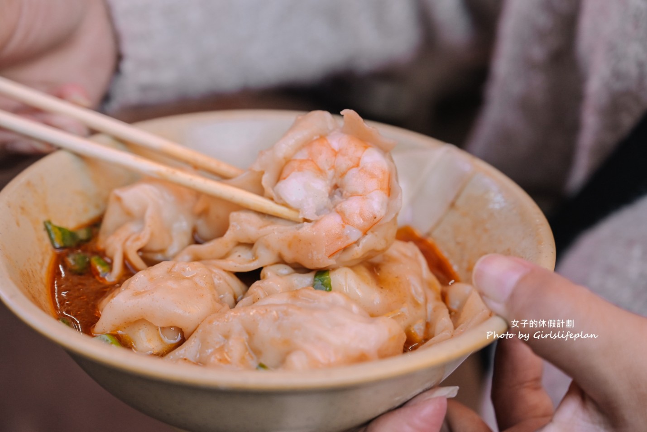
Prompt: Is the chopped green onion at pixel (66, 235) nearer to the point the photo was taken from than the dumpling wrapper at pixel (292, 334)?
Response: No.

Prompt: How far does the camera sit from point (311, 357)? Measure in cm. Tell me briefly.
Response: Looks like 14.8cm.

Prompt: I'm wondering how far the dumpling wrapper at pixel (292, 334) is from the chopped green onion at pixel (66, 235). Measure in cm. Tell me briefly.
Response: 8.9cm or so.

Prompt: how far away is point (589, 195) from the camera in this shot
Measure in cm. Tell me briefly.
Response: 27.9cm.

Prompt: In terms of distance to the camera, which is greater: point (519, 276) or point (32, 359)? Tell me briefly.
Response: I think point (32, 359).

